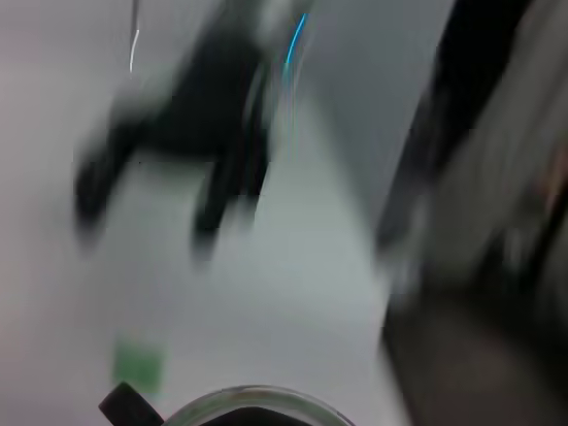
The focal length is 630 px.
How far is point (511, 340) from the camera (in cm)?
128.2
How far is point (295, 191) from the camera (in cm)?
58.3
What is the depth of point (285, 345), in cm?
43.1
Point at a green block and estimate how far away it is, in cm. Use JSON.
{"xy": [138, 363], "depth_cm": 40.2}
